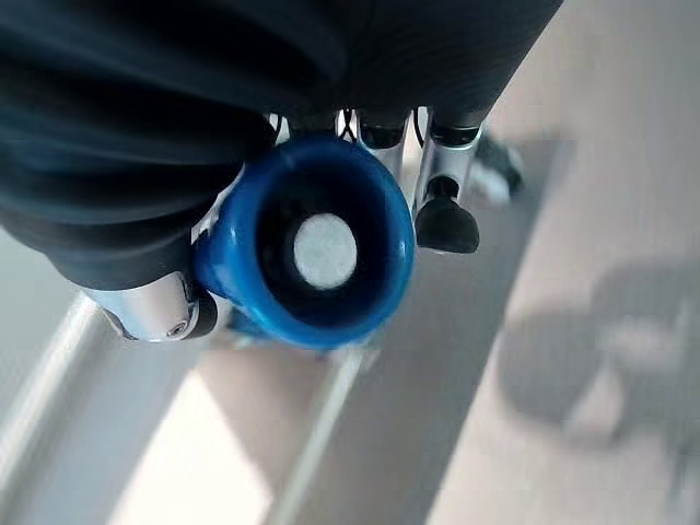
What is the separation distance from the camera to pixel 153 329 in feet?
0.331

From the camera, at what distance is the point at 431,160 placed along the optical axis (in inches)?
5.48

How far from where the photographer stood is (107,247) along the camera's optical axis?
7.0 cm

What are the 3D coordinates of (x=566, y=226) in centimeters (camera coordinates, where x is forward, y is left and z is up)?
(53.2, -35.9, 8.2)

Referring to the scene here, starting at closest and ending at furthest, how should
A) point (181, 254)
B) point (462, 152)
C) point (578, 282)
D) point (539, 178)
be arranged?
point (181, 254), point (462, 152), point (578, 282), point (539, 178)

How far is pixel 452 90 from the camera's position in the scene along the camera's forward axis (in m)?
0.089

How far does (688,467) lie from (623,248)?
0.268 meters

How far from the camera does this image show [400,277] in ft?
0.246

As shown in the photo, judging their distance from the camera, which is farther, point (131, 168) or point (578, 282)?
point (578, 282)

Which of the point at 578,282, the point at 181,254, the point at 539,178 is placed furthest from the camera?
the point at 539,178

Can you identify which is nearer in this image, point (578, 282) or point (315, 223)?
point (315, 223)

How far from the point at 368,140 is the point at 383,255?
86 millimetres

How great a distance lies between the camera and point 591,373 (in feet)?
1.445

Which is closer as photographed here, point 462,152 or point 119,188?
point 119,188

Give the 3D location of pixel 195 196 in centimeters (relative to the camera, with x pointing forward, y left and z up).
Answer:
(7.0, 2.8, 1.7)

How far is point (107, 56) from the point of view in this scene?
4.4 centimetres

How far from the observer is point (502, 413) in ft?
1.630

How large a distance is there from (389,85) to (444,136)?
0.057 m

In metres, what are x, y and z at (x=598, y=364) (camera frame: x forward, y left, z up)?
(0.438, -0.337, -0.108)

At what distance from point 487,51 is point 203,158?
66 mm

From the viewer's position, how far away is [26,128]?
0.155ft

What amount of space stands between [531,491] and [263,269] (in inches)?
20.75
